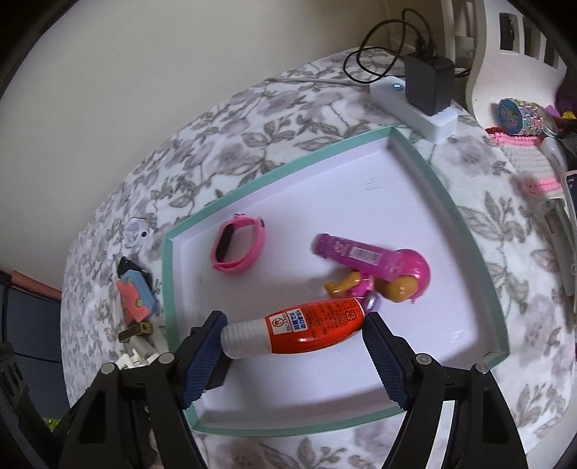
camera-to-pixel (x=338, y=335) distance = 11 cm
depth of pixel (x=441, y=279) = 15 cm
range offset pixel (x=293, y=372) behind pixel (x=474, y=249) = 5 cm
